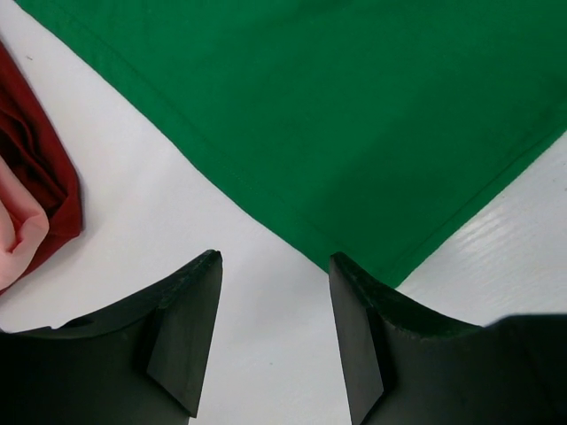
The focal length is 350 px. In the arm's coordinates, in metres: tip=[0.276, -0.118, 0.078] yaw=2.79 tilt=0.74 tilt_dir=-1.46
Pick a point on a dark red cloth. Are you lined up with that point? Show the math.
Dark red cloth: at (32, 150)
Spot straight below the gripper: (317, 220)
Gap right in the image ≈ -0.218 m
Gap up in the image ≈ 0.040 m
Image right, in the arm's axes = (cos(yaw), sin(yaw)) = (cos(2.79), sin(2.79)) = (-0.939, 0.344)
Image up, in the arm's axes = (-sin(yaw), cos(yaw)) = (-0.344, -0.939)
Move = gap right · image right + gap up · image up = -0.218 · (-0.939, 0.344) + 0.040 · (-0.344, -0.939) = (0.191, -0.113) m
Target = tip + move = (0.276, -0.118) + (0.191, -0.113) = (0.467, -0.231) m
Distance to move = √(0.191² + (-0.113)²) = 0.222 m
Lined up (within 0.02 m)? 0.222 ≥ 0.02, so no
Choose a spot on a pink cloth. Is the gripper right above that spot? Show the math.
Pink cloth: at (24, 223)
Spot straight below the gripper: (317, 220)
Gap right in the image ≈ -0.202 m
Gap up in the image ≈ -0.009 m
Image right, in the arm's axes = (cos(yaw), sin(yaw)) = (cos(2.79), sin(2.79)) = (-0.939, 0.344)
Image up, in the arm's axes = (-sin(yaw), cos(yaw)) = (-0.344, -0.939)
Move = gap right · image right + gap up · image up = -0.202 · (-0.939, 0.344) + (-0.009) · (-0.344, -0.939) = (0.193, -0.061) m
Target = tip + move = (0.276, -0.118) + (0.193, -0.061) = (0.469, -0.179) m
Distance to move = √(0.193² + (-0.061)²) = 0.202 m
Lined up (within 0.02 m)? 0.202 ≥ 0.02, so no
